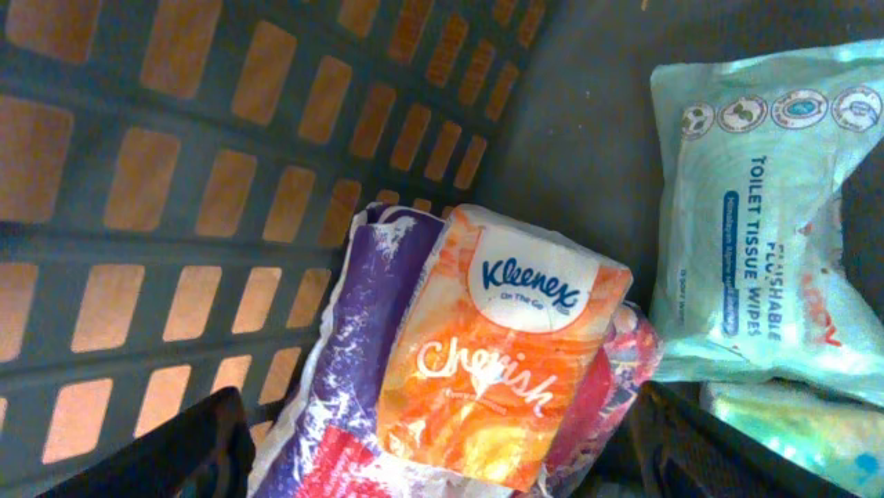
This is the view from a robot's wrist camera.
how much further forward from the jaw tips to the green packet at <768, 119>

80 millimeters

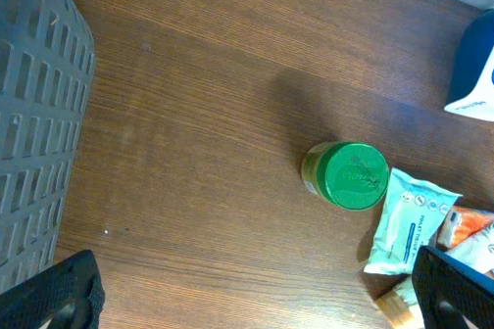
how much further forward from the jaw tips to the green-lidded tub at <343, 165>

191 millimeters

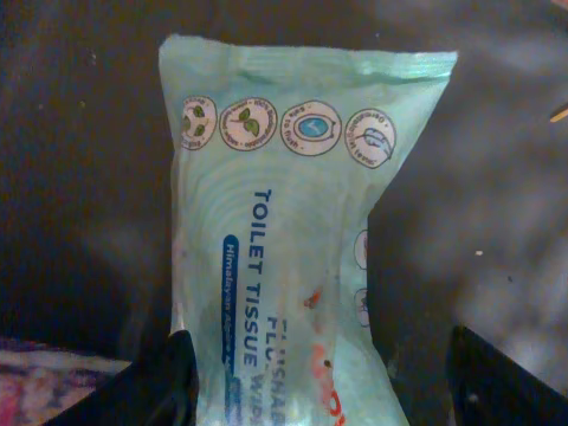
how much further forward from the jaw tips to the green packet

20 millimeters

